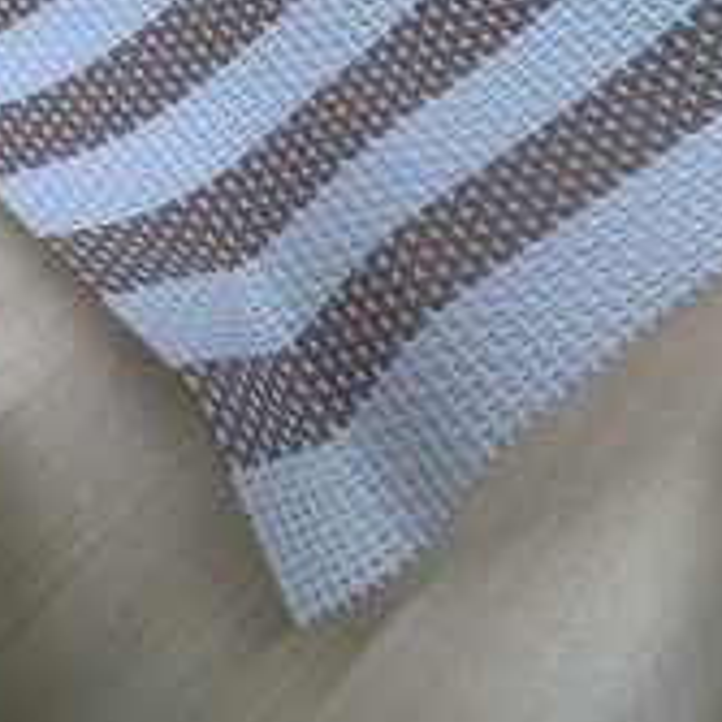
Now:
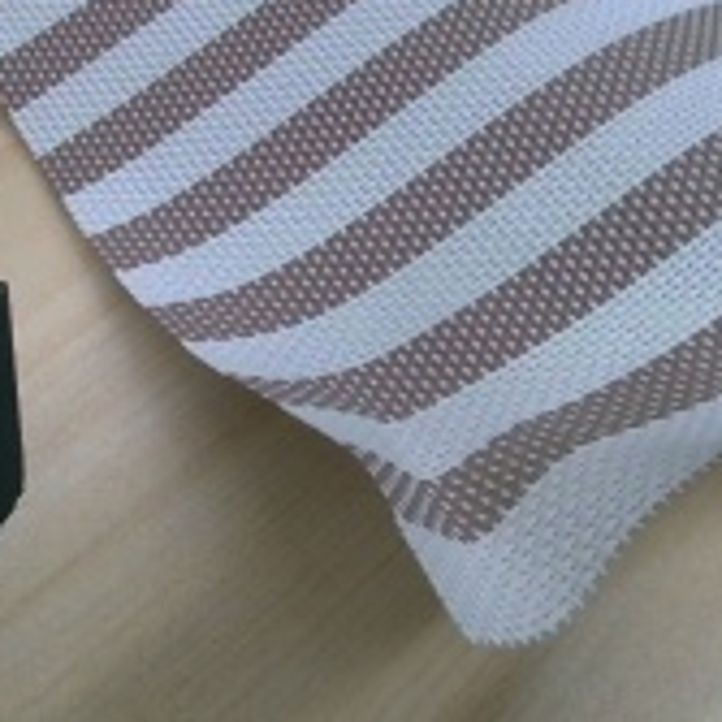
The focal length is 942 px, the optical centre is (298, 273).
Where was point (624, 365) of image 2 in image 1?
[619, 28]
